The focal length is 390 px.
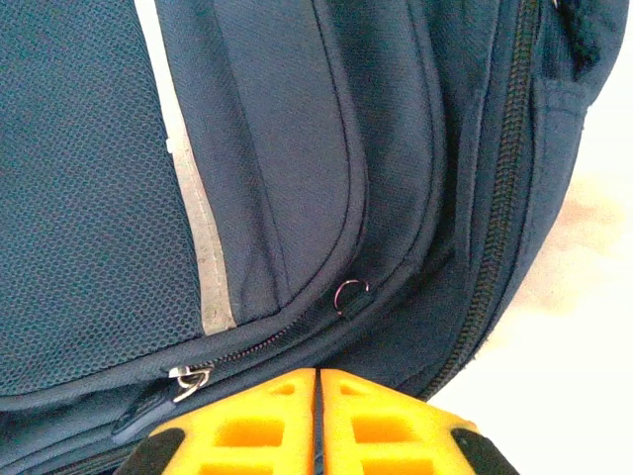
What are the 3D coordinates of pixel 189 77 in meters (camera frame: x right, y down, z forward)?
(-0.037, -0.048, 0.113)

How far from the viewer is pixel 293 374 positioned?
0.279 feet

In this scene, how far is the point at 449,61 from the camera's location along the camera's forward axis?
0.113 meters

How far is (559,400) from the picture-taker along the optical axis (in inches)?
5.76

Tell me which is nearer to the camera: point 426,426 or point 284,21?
point 426,426

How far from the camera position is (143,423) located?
122 mm

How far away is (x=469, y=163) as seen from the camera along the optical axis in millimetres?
103

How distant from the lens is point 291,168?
110 mm

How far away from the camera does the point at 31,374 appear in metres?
0.117

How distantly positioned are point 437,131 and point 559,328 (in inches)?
3.70

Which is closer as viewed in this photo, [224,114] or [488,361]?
[224,114]

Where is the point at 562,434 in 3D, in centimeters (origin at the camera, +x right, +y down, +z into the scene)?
(9.3, 7.3, 14.5)

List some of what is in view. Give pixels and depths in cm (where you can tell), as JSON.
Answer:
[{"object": "metal zip slider", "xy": [190, 378], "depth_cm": 11.9}, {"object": "small ring", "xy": [351, 295]}]

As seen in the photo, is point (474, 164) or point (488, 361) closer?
point (474, 164)

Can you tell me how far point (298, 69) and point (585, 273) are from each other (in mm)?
129

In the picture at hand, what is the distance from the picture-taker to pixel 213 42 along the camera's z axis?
11.6cm

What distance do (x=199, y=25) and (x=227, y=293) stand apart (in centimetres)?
8.0

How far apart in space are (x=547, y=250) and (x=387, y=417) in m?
0.115
